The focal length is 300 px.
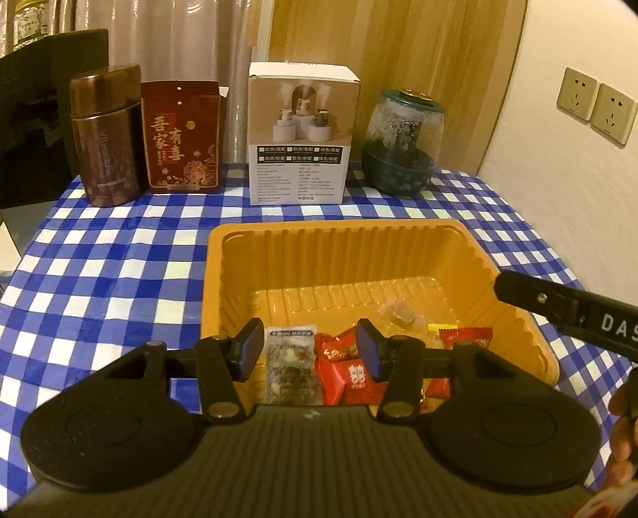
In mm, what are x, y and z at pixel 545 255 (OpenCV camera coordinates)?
(421, 6, 413)

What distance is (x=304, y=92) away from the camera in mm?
314

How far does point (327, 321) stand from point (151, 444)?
0.24m

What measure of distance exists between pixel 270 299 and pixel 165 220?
18.6cm

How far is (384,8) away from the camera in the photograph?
1.164ft

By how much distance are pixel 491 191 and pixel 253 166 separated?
0.52 metres

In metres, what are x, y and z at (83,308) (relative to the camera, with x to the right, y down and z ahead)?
(-0.232, 0.057, 0.234)

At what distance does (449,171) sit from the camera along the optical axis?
23.90 inches

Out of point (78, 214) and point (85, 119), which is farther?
point (78, 214)

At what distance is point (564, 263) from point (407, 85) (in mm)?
444

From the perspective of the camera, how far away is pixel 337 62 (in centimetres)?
41.4

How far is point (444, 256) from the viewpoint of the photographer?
1.046 feet

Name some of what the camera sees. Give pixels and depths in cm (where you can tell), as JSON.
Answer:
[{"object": "clear-wrapped brown sweet", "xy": [399, 313]}, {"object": "red tin", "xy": [184, 138], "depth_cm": 35.1}, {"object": "white product box", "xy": [301, 136], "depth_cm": 35.3}, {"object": "yellow-and-red candy", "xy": [465, 335]}, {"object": "orange plastic tray", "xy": [223, 279], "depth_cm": 23.1}, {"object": "clear-wrapped dark nut bar", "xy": [290, 365]}]

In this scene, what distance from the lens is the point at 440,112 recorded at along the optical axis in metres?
0.38

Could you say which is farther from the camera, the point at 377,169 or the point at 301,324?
the point at 377,169

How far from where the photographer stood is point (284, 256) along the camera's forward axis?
0.29 metres

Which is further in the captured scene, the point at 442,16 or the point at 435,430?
the point at 442,16

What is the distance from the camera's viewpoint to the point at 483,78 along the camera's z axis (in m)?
0.46
